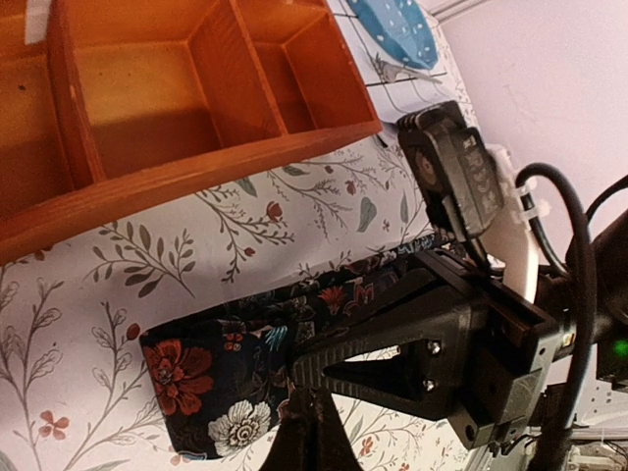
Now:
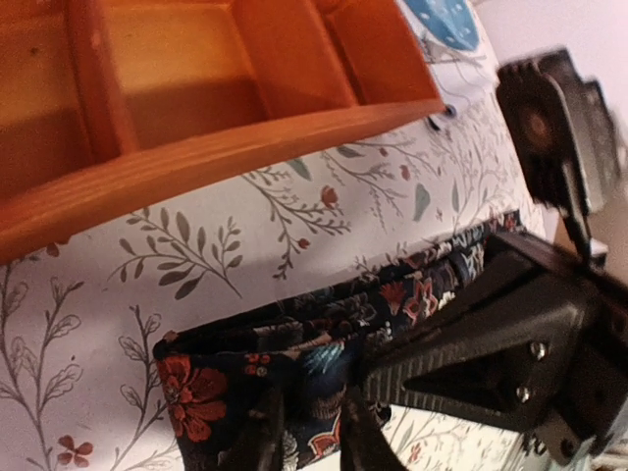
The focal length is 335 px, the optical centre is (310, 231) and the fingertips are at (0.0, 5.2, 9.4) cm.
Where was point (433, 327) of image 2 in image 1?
[345, 326]
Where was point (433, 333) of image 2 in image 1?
[344, 331]
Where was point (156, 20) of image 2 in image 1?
[123, 58]
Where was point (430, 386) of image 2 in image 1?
[348, 375]
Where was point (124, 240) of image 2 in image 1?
[96, 248]
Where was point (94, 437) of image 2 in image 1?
[70, 412]
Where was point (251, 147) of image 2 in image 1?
[192, 175]
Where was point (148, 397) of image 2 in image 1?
[115, 379]
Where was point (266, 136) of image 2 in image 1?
[203, 166]
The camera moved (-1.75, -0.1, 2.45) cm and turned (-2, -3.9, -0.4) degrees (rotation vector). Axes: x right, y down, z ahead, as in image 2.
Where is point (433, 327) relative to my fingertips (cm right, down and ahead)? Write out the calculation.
Same point in image 1: (345, 326)
Lens distortion: too large to triangulate
Estimated depth ≈ 10.7 cm
Right of the camera ≈ 4.2 cm
Down from the camera ≈ 3.3 cm
From the fingertips = (right, down, depth) − fingertips = (4.2, 3.3, 10.7) − (0.0, 5.2, 9.4) = (4.2, -1.9, 1.3) cm
Between the fingers? no
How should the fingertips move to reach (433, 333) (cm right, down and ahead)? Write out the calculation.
Same point in image 1: (344, 331)
Lens distortion: too large to triangulate
Estimated depth ≈ 10.4 cm
Right of the camera ≈ 4.1 cm
Down from the camera ≈ 3.4 cm
From the fingertips = (right, down, depth) − fingertips = (4.1, 3.4, 10.4) − (0.0, 5.2, 9.4) = (4.1, -1.8, 1.0) cm
Between the fingers? no
